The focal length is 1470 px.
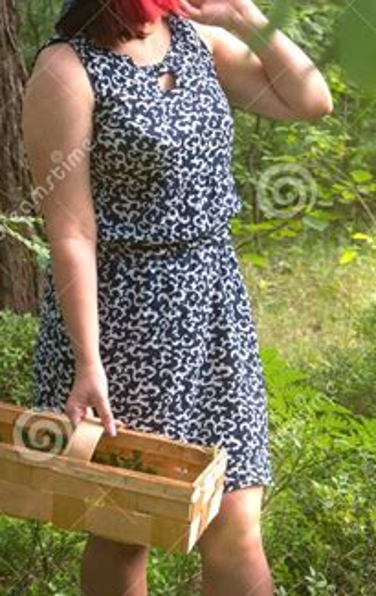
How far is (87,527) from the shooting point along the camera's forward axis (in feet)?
10.5

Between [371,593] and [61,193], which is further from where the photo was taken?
[371,593]

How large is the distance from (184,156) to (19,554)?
4.57 ft

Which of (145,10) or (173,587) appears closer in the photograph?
(145,10)

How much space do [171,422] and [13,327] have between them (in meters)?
2.45

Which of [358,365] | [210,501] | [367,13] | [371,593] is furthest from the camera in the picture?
[358,365]

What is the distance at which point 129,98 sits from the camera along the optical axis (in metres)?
3.42

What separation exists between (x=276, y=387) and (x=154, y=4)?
245 centimetres

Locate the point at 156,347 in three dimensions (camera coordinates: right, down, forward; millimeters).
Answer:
(-75, 119, 3521)

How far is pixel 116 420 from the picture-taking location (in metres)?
3.55

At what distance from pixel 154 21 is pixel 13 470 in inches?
44.2

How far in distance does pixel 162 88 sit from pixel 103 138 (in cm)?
20

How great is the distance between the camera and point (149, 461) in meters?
3.44

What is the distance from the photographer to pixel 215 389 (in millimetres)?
3652

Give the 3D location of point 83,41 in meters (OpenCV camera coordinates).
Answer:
(-0.24, -0.60, 3.45)

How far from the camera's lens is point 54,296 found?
359 cm

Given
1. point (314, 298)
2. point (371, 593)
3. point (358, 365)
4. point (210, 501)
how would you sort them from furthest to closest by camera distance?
point (314, 298), point (358, 365), point (371, 593), point (210, 501)

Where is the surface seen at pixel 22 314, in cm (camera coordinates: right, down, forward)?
(-71, 7, 628)

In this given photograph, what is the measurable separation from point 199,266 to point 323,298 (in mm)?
5117

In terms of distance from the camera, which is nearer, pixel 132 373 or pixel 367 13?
pixel 367 13

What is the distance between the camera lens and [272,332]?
7.76 metres

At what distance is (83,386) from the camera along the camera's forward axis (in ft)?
11.1

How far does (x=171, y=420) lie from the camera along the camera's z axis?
3554 millimetres
